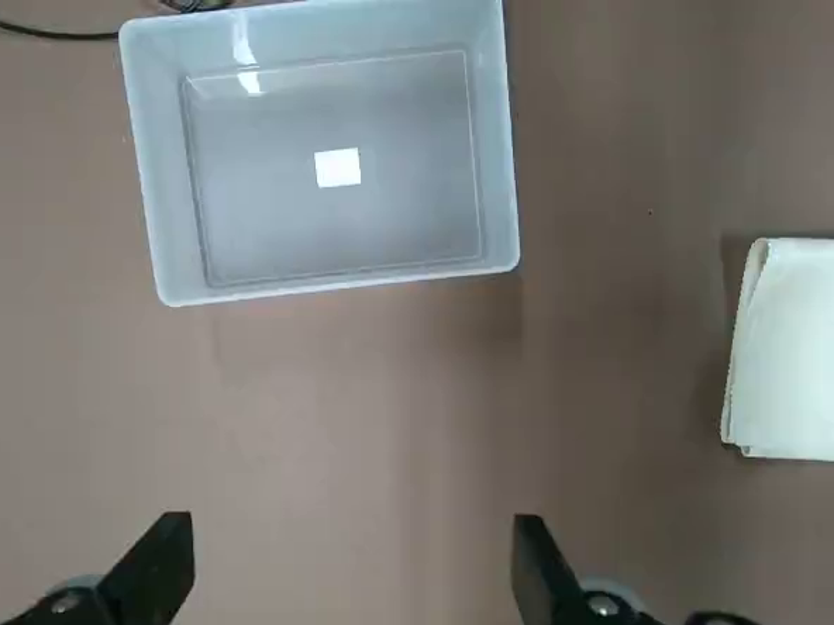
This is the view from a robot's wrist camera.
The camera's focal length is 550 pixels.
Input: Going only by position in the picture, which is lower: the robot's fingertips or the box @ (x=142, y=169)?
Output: the robot's fingertips
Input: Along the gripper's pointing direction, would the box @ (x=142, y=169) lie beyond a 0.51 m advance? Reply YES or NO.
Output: NO
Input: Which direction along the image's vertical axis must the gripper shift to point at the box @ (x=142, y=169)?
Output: up
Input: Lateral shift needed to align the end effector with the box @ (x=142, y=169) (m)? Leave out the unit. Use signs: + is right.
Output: -0.208
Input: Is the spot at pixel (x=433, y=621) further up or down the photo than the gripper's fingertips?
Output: down
